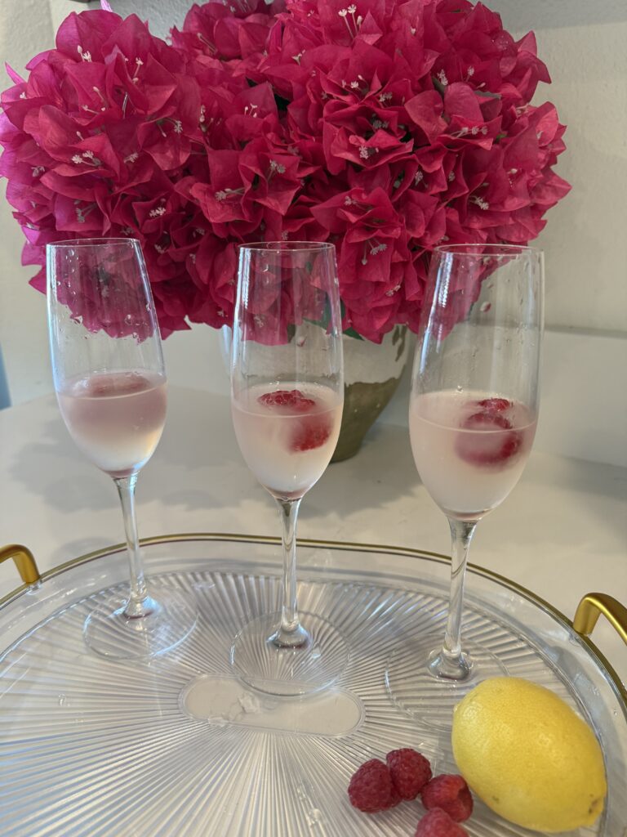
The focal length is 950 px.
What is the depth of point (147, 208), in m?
0.51
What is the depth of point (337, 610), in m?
0.51
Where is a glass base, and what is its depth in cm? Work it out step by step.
Location: (436, 678)
Edges: (387, 689), (502, 664)
Span in the image = √((502 − 387)² + (689 − 664)²) = 118 px
Actual span ≈ 5.7 cm
Depth = focal length × actual span ÷ span in the image = 950 × 5.7 ÷ 118 = 45.9 cm
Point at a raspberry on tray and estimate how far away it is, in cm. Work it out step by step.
Location: (448, 796)
Edges: (426, 783), (472, 809)
Span in the image = √((472 − 426)² + (809 − 783)²) = 53 px
Actual span ≈ 2.1 cm
Depth = focal length × actual span ÷ span in the image = 950 × 2.1 ÷ 53 = 37.6 cm
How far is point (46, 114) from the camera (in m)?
0.48
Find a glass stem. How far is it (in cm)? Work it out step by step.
Location: (452, 636)
Edges: (449, 678), (462, 521)
Span in the image = √((462 − 449)² + (678 − 521)²) = 158 px
Actual span ≈ 7.7 cm
Depth = focal length × actual span ÷ span in the image = 950 × 7.7 ÷ 158 = 46.3 cm
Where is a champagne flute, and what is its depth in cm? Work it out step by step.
Location: (470, 435)
Edges: (433, 723), (493, 244)
Span in the image = √((493 − 433)² + (723 − 244)²) = 483 px
Actual span ≈ 21.5 cm
Depth = focal length × actual span ÷ span in the image = 950 × 21.5 ÷ 483 = 42.3 cm
